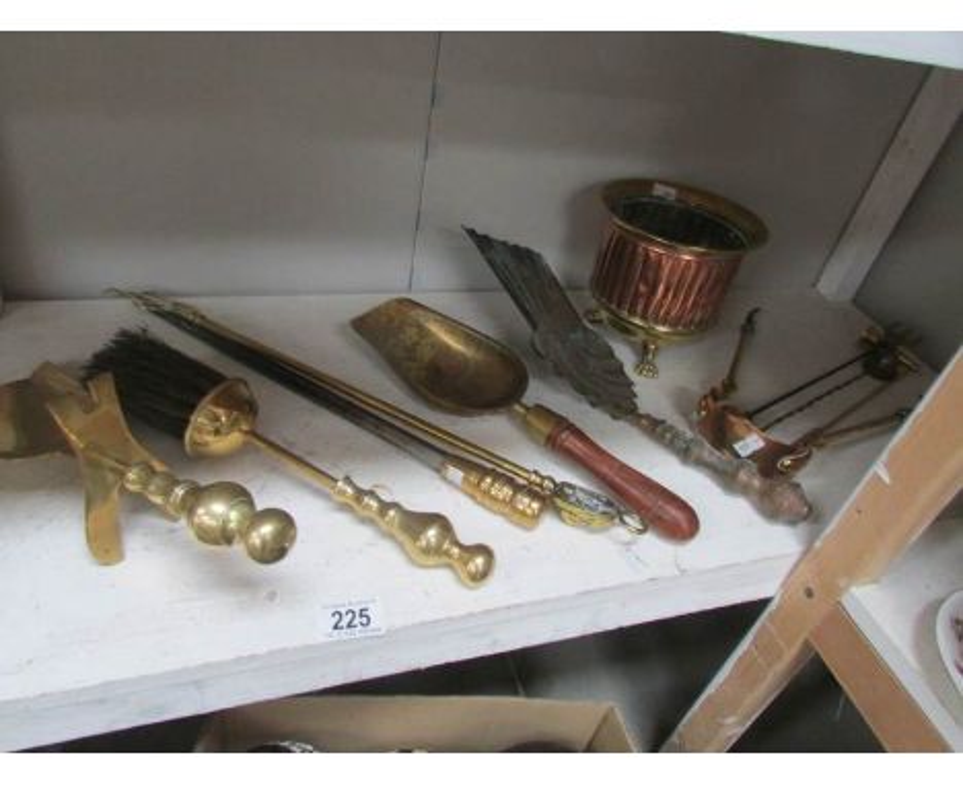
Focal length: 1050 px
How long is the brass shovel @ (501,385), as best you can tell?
Best guess, 346 millimeters.
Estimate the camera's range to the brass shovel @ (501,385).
I'd estimate 915 millimeters.
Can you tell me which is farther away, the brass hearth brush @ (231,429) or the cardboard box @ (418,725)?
The cardboard box is the farther one.
